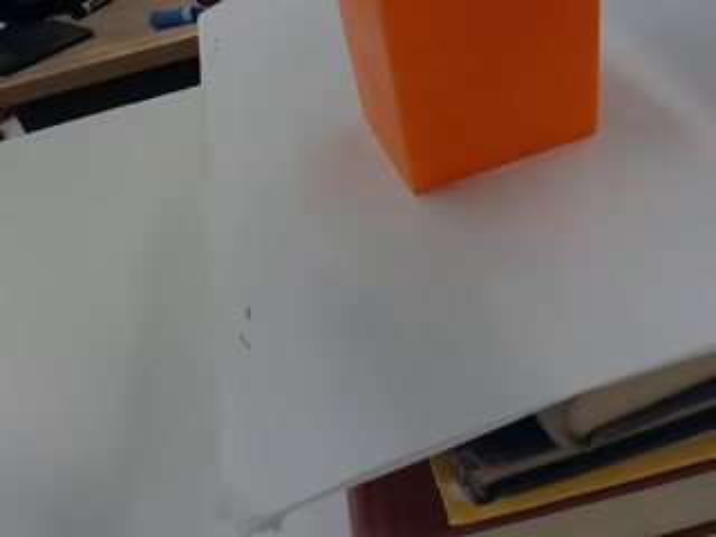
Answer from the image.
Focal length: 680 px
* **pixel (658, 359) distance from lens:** 12.7 cm.
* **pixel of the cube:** (475, 86)
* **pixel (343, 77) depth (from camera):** 24.4 cm.
